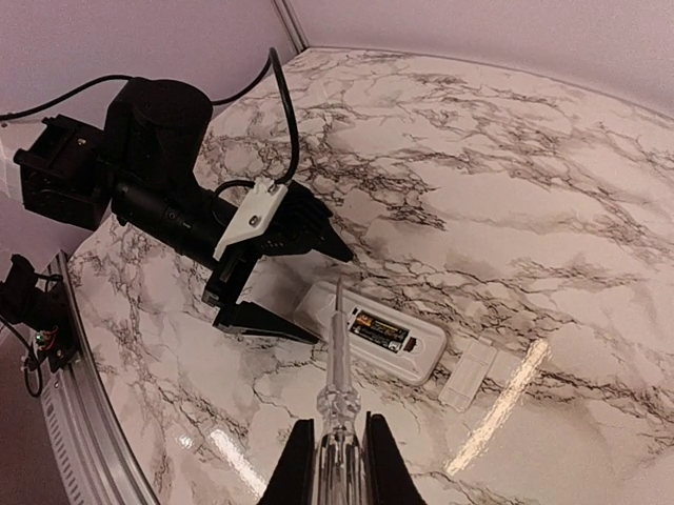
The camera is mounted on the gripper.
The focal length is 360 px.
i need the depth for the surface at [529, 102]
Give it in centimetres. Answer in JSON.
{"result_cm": 40.5}
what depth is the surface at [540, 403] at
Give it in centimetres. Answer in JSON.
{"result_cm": 21.8}
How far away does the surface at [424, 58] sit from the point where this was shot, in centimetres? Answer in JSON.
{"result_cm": 55.5}
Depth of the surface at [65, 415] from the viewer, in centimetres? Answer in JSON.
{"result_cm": 35.6}
